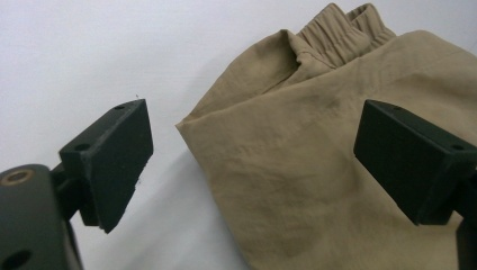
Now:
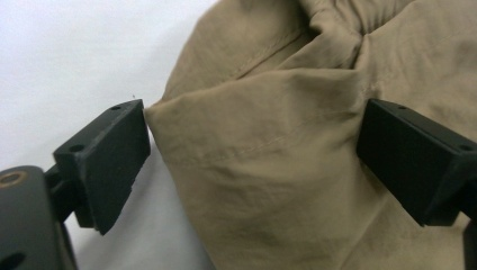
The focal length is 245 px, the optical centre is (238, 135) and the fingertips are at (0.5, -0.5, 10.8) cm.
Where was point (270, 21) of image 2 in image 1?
[276, 63]
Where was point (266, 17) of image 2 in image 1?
[273, 60]
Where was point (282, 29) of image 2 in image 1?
[285, 67]
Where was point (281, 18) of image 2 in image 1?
[284, 60]
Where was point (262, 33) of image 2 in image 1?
[271, 70]
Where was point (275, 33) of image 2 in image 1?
[279, 69]
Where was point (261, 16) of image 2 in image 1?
[270, 60]
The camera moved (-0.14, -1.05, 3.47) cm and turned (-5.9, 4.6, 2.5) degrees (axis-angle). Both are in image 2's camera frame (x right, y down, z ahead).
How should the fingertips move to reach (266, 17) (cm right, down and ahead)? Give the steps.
Match in image 1: (273, 60)
Lens distortion: small, but the shift is too small to rely on once the turn is undone
Depth ≈ 9.7 cm
Right of the camera = (x - centre x) * depth / focal length = (266 - 238) * 9.7 / 245 = 1.1 cm
Down from the camera = (y - centre y) * depth / focal length = (17 - 135) * 9.7 / 245 = -4.7 cm
From the fingertips = (right, down, depth) - fingertips = (1.1, -4.7, 9.7) - (0.5, -0.5, 10.8) = (0.6, -4.2, -1.1) cm
If I closed now, would that point be between the fingertips? no
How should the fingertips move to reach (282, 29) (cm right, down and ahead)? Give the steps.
Match in image 1: (285, 67)
Lens distortion: small, but the shift is too small to rely on once the turn is undone
Depth ≈ 9.8 cm
Right of the camera = (x - centre x) * depth / focal length = (282 - 238) * 9.8 / 245 = 1.8 cm
Down from the camera = (y - centre y) * depth / focal length = (29 - 135) * 9.8 / 245 = -4.2 cm
From the fingertips = (right, down, depth) - fingertips = (1.8, -4.2, 9.8) - (0.5, -0.5, 10.8) = (1.3, -3.7, -1.0) cm
If I closed now, would that point be between the fingertips? no
